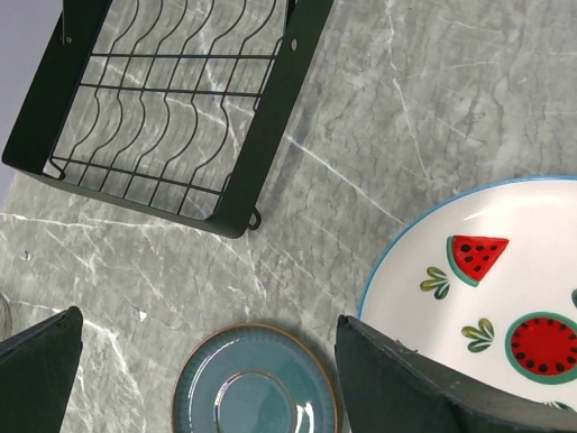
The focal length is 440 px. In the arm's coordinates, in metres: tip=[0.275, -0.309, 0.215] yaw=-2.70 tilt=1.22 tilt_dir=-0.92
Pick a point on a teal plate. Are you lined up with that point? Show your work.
Teal plate: at (255, 430)
Spot straight below the gripper: (352, 364)
Error right in the image ≈ -0.077 m
Error up in the image ≈ -0.049 m
Image right, in the arm's axes = (cos(yaw), sin(yaw)) = (cos(-2.70), sin(-2.70)) = (-0.904, -0.427)
Image up, in the arm's axes = (-sin(yaw), cos(yaw)) = (0.427, -0.904)
Move = error right * image right + error up * image up = -0.077 * (-0.904, -0.427) + (-0.049) * (0.427, -0.904) = (0.049, 0.077) m
Target = tip + move = (0.275, -0.309) + (0.049, 0.077) = (0.324, -0.232) m
Distance to move = sqrt(0.049^2 + 0.077^2) = 0.091 m
Lined up (within 0.02 m)? 0.091 >= 0.02, so no
